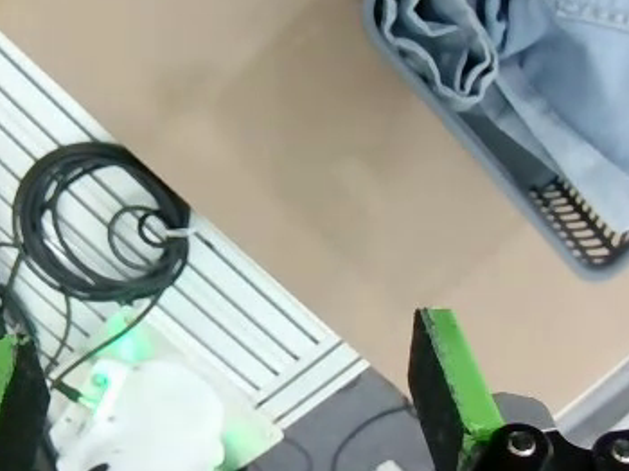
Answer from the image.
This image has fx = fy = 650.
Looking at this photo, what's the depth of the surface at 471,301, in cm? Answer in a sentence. In camera coordinates, the surface at 471,301 has a depth of 51.5cm.
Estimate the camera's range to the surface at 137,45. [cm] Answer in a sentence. The range from the camera to the surface at 137,45 is 42.9cm.
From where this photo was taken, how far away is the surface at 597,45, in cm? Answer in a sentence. Along the camera's viewing axis, the surface at 597,45 is 31.3cm out.
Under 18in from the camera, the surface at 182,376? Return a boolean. False
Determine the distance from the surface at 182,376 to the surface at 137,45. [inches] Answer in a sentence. Measured in 3D, the distance from the surface at 182,376 to the surface at 137,45 is 15.1in.
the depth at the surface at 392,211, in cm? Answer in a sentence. Looking through the camera, the surface at 392,211 is about 48.3cm away.
